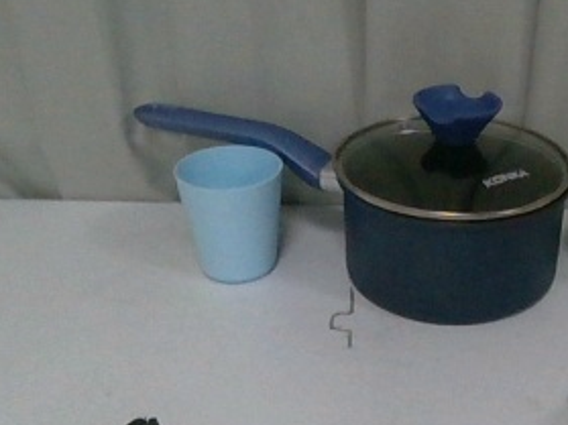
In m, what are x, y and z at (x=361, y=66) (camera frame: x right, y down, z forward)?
(0.061, -0.112, 0.629)

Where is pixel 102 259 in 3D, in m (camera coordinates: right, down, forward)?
(-0.137, 0.037, 0.652)

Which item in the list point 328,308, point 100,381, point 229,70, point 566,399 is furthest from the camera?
point 229,70

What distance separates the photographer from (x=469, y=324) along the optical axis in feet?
1.795

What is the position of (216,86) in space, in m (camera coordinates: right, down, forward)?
(-0.049, -0.096, 0.645)

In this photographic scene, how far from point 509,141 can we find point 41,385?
35.6 centimetres

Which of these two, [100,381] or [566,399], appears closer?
[566,399]

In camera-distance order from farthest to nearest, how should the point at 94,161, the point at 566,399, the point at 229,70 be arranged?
1. the point at 94,161
2. the point at 229,70
3. the point at 566,399

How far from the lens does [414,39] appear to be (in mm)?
602

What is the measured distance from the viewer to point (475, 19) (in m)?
0.589

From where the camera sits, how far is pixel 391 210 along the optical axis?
0.514 metres

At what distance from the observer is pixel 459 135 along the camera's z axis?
0.545 m

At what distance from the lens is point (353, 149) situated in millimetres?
590

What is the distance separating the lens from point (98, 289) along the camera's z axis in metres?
0.615

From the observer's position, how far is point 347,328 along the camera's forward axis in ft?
1.818

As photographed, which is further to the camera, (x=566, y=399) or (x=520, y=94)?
(x=520, y=94)

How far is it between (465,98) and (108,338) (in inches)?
11.47

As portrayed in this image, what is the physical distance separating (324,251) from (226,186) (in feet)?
0.299

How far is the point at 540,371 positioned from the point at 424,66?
0.813 ft

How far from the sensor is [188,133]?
0.647 meters

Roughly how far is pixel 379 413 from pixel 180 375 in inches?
5.20

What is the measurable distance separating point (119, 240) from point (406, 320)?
0.822ft

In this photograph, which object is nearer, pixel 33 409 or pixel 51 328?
pixel 33 409
